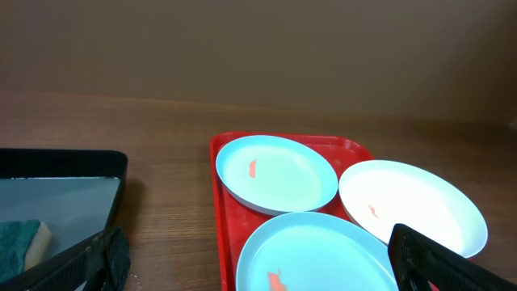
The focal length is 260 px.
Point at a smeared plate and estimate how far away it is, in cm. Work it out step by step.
Position in the image: (279, 178)
Opposite edges: (216, 164), (337, 188)
Size in pixels = sqrt((337 - 216)**2 + (188 - 164)**2) = 123 px
Physical size ~ 18.3 cm
Distance = focal length * physical size / size in pixels = 260 * 18.3 / 123 = 38.7 cm
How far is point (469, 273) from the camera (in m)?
0.061
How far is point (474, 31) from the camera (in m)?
0.638
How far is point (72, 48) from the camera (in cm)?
50.5
